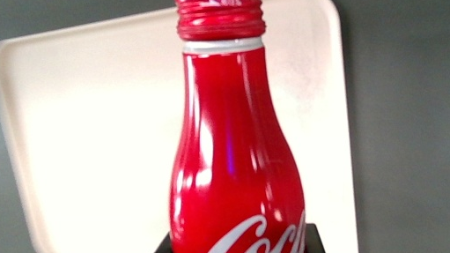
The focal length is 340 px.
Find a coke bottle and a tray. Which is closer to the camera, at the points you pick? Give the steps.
Coke bottle: at (237, 208), depth ~ 10.5 cm
Tray: at (88, 95), depth ~ 36.0 cm
Comparison: 10.5 < 36.0
Answer: coke bottle
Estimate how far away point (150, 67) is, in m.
0.337
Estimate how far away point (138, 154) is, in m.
0.356
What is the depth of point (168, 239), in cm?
13.1
